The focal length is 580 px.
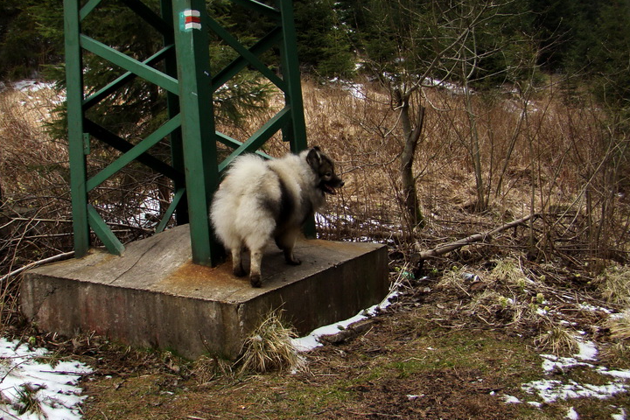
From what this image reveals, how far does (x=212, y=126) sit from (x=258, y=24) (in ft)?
55.7

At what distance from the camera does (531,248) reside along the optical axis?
7.25m

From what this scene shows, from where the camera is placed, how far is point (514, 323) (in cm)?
546

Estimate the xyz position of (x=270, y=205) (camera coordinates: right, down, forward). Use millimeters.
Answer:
(-359, -39, 4660)

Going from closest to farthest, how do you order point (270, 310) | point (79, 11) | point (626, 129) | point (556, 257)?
point (270, 310), point (79, 11), point (556, 257), point (626, 129)

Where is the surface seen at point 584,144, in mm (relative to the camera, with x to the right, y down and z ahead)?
(4006, -970, 8798)

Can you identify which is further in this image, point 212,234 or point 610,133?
point 610,133

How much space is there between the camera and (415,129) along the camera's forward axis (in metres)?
7.63

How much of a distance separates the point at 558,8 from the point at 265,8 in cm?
2894

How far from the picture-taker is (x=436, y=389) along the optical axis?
4.04 meters

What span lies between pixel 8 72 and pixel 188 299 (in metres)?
18.7

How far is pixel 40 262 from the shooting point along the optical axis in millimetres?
5835

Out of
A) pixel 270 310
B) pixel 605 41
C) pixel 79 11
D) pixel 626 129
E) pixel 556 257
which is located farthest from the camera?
pixel 605 41

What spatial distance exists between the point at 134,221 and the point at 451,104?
936 cm

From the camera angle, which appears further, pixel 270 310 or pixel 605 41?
pixel 605 41

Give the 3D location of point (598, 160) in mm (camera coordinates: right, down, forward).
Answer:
(3722, -652, 7804)

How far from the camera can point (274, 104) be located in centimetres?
1667

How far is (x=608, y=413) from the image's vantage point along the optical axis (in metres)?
3.76

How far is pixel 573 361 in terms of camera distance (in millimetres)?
4632

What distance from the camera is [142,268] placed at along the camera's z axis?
516 cm

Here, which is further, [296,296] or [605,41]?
[605,41]

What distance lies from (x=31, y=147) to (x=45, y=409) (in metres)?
7.10

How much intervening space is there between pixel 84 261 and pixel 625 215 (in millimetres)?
7185
